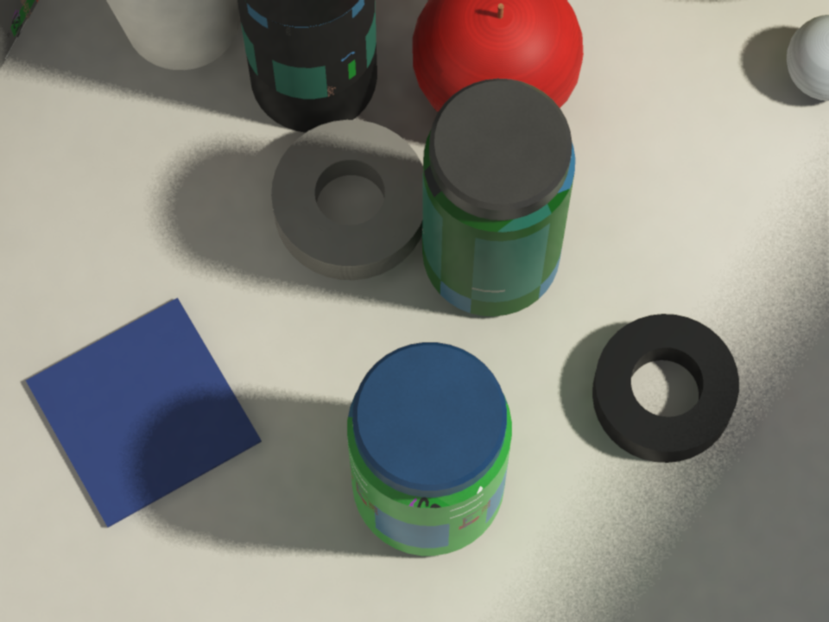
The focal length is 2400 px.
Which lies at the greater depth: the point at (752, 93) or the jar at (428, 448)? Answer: The point at (752, 93).
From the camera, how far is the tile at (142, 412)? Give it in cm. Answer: About 107.3 centimeters.
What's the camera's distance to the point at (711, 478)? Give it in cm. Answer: About 106.7 centimeters.
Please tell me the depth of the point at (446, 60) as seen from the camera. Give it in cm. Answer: About 106.5 centimeters.
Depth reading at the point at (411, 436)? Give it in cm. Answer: About 95.6 centimeters.
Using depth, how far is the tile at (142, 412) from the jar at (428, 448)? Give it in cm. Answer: About 17.4 centimeters.
